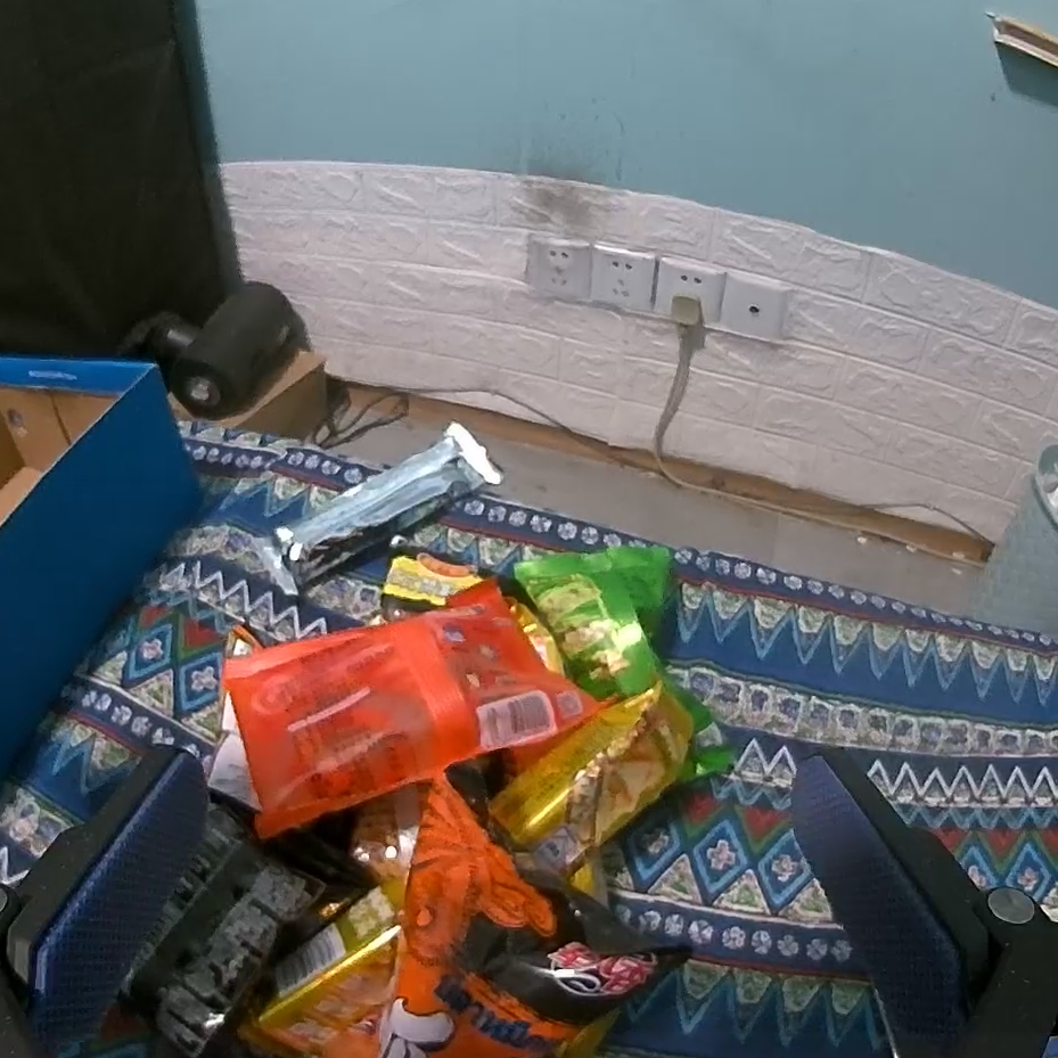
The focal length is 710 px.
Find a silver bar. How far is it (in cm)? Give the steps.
Pixel: (379, 506)
Endpoints: (282, 562), (484, 448)
Size in pixels = sqrt((484 - 282)^2 + (562 - 448)^2) = 232 px
True size ≈ 14.2 cm
Depth = focal length * true size / size in pixels = 710 * 14.2 / 232 = 43.5 cm
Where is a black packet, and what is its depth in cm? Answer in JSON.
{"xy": [226, 944], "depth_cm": 20.9}
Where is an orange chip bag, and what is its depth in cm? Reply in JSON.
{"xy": [470, 1030], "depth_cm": 15.8}
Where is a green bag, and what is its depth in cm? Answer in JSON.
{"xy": [601, 620], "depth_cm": 32.2}
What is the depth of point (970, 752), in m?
0.320
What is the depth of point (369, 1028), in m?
0.208
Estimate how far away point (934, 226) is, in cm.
61.9
